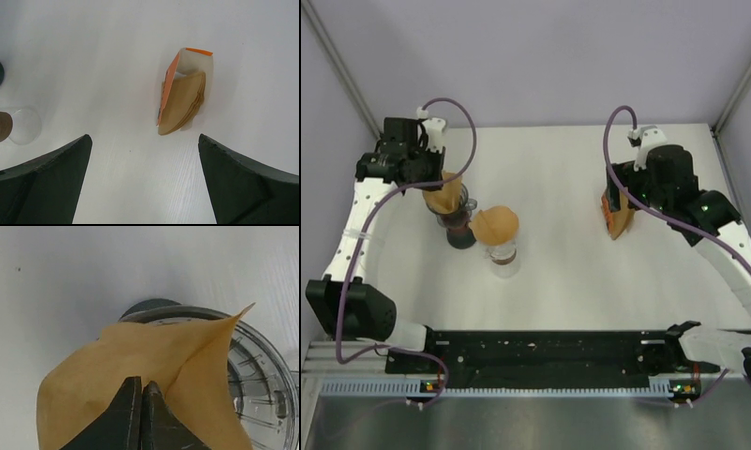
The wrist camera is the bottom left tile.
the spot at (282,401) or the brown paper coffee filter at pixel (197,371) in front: brown paper coffee filter at pixel (197,371)
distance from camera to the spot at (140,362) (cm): 14.4
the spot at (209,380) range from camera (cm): 13.7
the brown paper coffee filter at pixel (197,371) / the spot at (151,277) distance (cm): 23.5
